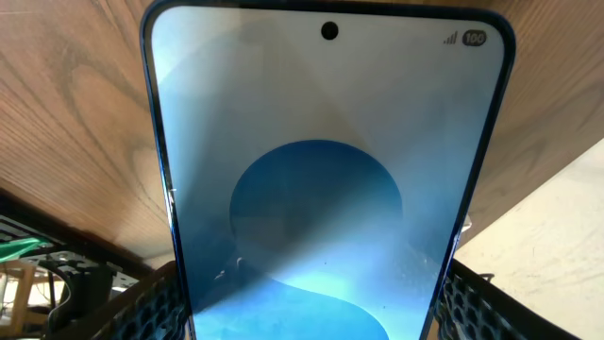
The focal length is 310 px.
* **point (438, 64)-to-point (311, 265) depth gap:** 21mm
* **camera proximity point (376, 188) vs point (87, 36):** point (376, 188)
* **point (311, 265) distance from point (457, 274):** 38mm
